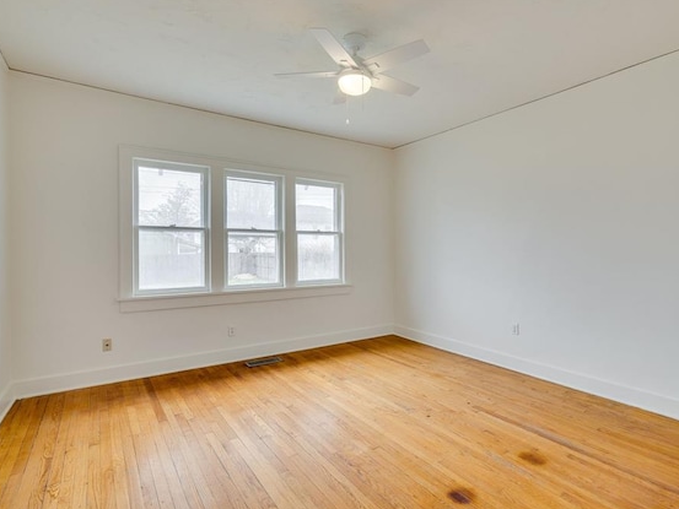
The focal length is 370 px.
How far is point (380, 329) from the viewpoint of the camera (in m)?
5.40

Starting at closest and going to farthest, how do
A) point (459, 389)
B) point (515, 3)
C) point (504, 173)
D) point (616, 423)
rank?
point (515, 3) → point (616, 423) → point (459, 389) → point (504, 173)

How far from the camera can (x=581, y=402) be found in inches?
119

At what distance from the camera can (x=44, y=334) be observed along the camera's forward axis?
337 cm

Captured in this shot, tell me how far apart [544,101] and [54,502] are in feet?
15.5

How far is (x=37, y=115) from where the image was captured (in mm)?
3339

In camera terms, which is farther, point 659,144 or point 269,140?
point 269,140

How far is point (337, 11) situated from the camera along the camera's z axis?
2319mm

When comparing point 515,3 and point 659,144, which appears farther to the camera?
point 659,144

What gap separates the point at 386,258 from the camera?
547 centimetres

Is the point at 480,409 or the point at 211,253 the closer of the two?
the point at 480,409

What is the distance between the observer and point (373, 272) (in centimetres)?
536

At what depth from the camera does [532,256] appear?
3.71 metres

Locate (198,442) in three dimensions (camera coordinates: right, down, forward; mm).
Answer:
(-935, 1252, 2515)

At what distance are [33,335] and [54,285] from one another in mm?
453

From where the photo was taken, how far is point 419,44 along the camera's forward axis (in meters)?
2.12

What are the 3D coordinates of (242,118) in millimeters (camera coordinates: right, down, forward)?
(-1097, -1555, 4299)

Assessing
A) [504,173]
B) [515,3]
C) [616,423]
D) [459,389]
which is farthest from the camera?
[504,173]

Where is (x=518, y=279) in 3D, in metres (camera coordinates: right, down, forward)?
(1.90, 0.26, 3.84)

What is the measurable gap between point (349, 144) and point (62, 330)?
151 inches

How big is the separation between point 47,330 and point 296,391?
2.26 meters

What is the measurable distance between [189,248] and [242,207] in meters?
0.76

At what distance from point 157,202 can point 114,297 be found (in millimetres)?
1020
